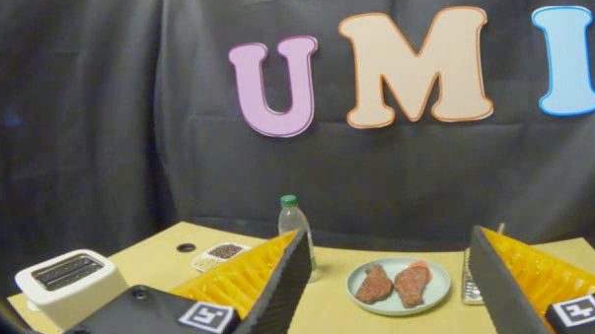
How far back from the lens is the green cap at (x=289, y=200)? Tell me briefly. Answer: The green cap at (x=289, y=200) sits 63.6 centimetres from the camera.
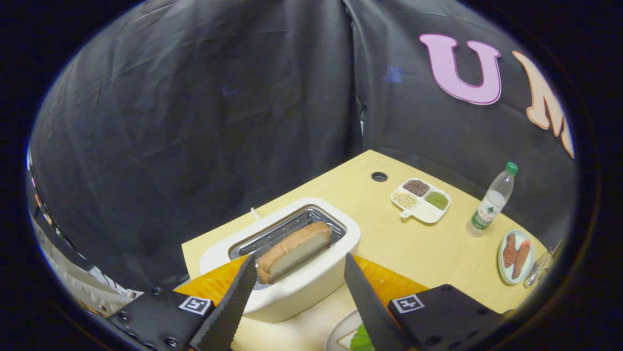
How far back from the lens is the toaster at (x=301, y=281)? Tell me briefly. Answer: The toaster at (x=301, y=281) sits 16.2 centimetres from the camera.
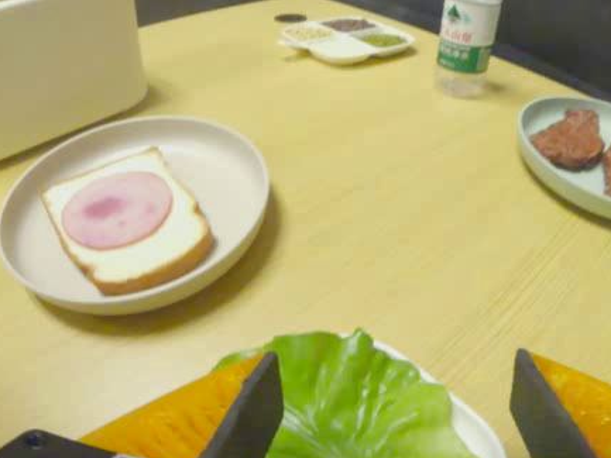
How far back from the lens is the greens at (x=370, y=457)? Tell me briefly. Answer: The greens at (x=370, y=457) sits 19.1 centimetres from the camera.
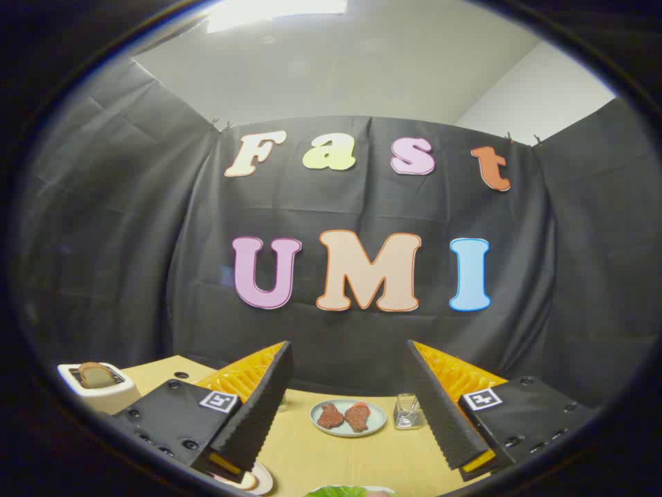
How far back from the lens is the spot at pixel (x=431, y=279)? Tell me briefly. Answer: The spot at pixel (x=431, y=279) sits 73.8 centimetres from the camera.
